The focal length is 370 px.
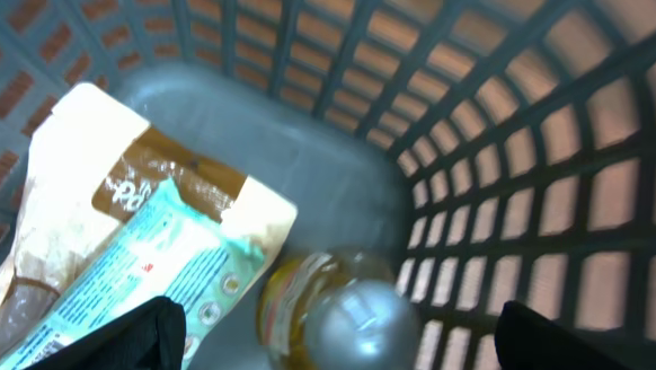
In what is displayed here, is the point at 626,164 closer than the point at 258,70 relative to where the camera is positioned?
Yes

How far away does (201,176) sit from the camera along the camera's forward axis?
0.23 m

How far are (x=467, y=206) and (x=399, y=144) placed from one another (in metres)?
0.07

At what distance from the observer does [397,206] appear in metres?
0.28

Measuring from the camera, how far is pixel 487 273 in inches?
6.92

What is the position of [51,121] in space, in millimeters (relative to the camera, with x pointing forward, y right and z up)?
(202, -151, 35)

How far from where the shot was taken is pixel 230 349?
9.45 inches

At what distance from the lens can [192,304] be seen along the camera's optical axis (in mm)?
203

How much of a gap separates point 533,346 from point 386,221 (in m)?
0.20

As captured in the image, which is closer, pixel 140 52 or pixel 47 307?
pixel 47 307

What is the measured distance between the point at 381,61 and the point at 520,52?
7.1 centimetres

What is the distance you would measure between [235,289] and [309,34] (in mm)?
155

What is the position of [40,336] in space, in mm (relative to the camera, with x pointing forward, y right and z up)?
(179, -141, -74)

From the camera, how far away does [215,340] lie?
9.44 inches

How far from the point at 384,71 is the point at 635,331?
0.529ft

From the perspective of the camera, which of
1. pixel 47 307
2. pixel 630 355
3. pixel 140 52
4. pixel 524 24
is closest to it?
pixel 630 355

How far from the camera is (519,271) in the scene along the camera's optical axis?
0.16m

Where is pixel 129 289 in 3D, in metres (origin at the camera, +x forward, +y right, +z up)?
(0.195, -0.105, -0.055)

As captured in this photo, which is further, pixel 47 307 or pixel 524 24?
pixel 47 307

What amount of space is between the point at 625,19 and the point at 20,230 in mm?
292

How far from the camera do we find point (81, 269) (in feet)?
0.65

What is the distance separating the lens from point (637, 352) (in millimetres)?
103

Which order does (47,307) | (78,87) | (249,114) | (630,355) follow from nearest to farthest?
(630,355) → (47,307) → (78,87) → (249,114)
